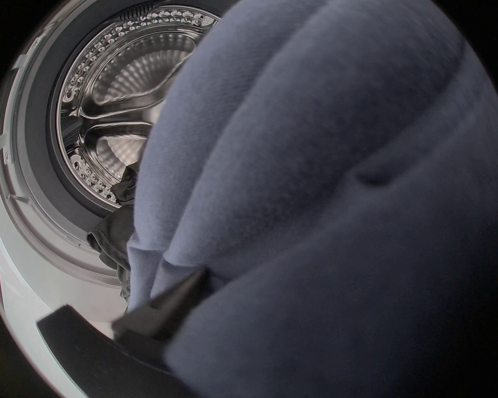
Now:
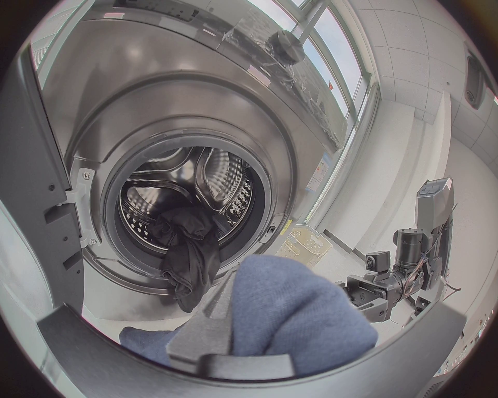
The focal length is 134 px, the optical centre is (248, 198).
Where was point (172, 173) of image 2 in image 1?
[152, 111]
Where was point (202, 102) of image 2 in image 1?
out of view
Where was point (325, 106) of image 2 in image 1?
out of view
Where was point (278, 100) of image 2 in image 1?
out of view
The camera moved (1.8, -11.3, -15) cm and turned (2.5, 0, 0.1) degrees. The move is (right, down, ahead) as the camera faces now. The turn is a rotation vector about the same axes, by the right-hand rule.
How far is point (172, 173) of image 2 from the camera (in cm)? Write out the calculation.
Match in image 1: (152, 111)
Lens distortion: too large to triangulate
Depth by eye ≈ 40.8 cm
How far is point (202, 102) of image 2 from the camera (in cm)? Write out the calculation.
Match in image 1: out of view, so can't triangulate
Depth by eye ≈ 13.8 cm
